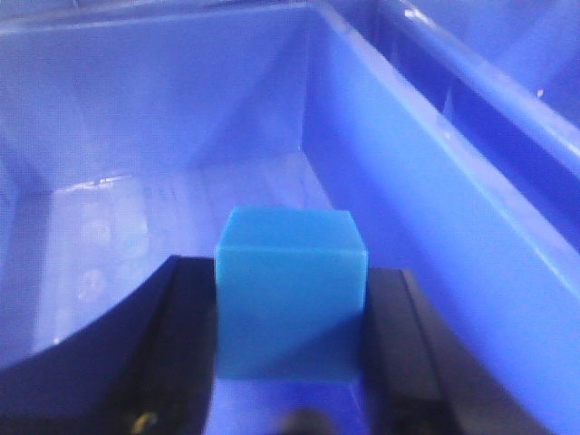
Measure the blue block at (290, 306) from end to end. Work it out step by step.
Physical span: about 3.9 cm
Opposite edges: (288, 378), (293, 210)
Span in pixels = sqrt((293 - 288)^2 + (378 - 210)^2) = 168 px
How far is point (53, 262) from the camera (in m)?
0.405
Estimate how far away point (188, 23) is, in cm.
40.7
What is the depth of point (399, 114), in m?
0.297
